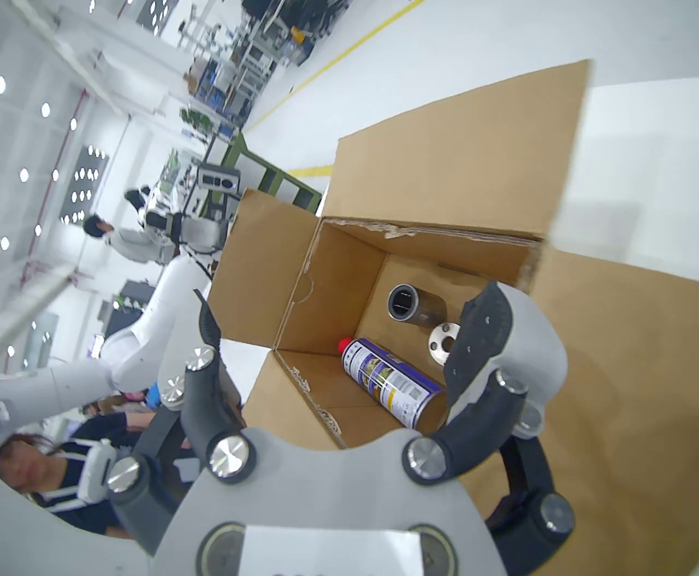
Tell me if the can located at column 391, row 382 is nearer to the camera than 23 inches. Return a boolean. true
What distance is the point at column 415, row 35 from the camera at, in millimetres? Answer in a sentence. Relative to the camera, the point at column 415, row 35 sits at a depth of 1949 millimetres.
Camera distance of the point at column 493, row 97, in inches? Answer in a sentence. The z-distance from the camera to the point at column 493, row 97 is 7.7 inches.
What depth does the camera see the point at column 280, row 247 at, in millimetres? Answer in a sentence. Seen from the camera, the point at column 280, row 247 lies at a depth of 398 millimetres.
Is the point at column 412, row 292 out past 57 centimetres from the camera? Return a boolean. false
